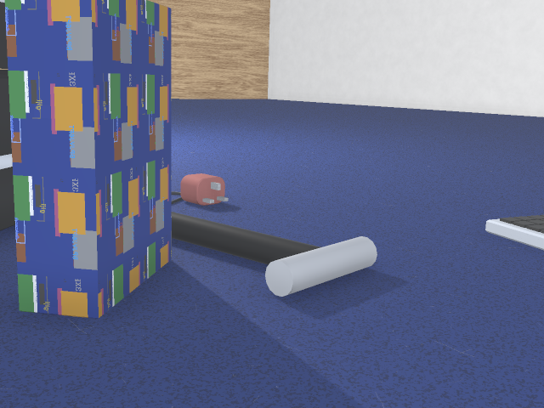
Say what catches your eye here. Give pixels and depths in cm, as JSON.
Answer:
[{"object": "hammer", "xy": [274, 248], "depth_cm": 53.6}, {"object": "plug", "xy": [202, 189], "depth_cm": 79.8}]

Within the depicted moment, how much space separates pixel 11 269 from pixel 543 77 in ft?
10.896

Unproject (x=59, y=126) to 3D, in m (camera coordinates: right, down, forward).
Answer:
(-0.131, -0.048, 0.403)

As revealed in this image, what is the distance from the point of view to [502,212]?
813mm

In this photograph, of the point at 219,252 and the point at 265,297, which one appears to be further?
the point at 219,252

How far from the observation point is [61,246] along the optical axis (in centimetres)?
41.8

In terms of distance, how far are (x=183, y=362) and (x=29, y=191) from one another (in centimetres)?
15.1

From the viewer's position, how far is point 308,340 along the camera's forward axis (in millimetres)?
398

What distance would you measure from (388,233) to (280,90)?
4316 mm

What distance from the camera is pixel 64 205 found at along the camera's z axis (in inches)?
16.24

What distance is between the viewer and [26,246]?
422 mm

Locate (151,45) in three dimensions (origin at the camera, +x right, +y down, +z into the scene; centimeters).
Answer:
(-8.9, -11.8, 48.6)

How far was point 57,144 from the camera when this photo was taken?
40.6 centimetres

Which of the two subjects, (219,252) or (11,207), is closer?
(219,252)

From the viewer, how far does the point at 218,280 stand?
510 millimetres

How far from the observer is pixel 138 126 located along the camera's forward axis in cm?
47.1

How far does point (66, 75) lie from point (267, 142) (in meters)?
1.235

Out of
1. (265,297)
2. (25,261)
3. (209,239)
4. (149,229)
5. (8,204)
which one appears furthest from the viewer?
(8,204)
